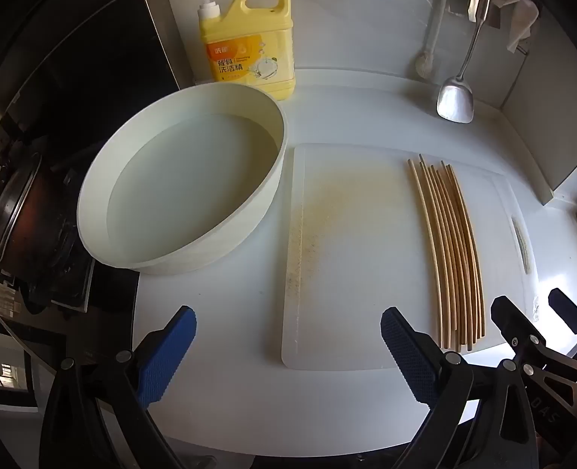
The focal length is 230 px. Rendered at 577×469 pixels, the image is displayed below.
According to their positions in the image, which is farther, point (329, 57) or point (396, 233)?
point (329, 57)

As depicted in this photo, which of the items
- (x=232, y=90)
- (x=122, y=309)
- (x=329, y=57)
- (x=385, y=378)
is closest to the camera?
(x=385, y=378)

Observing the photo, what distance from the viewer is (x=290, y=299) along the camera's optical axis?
216 mm

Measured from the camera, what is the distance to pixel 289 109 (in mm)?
358

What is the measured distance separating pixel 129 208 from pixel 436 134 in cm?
50.8

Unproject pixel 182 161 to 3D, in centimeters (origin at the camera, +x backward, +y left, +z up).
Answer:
(-28.7, 14.7, 10.2)

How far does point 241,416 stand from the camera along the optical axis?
0.174m

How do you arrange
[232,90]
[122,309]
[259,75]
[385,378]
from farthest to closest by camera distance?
[259,75], [232,90], [122,309], [385,378]

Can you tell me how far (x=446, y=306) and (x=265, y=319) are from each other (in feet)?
0.629

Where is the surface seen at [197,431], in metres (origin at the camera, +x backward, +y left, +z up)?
(-0.165, 0.099, -0.209)

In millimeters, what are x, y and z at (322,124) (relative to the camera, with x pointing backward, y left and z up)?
(-333, -53, 175)

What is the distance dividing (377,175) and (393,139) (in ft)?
0.329

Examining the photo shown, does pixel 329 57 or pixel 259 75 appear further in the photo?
pixel 329 57

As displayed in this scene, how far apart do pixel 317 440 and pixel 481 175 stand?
0.432m

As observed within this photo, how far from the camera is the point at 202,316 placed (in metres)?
0.222

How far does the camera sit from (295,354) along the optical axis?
0.194 metres

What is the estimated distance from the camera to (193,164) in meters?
0.282

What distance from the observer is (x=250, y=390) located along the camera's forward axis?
0.610 feet

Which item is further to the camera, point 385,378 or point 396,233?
point 396,233

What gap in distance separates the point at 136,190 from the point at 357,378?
0.358 meters

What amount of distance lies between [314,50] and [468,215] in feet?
1.259

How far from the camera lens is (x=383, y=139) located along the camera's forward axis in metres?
0.314

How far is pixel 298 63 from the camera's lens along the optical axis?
1.179 ft
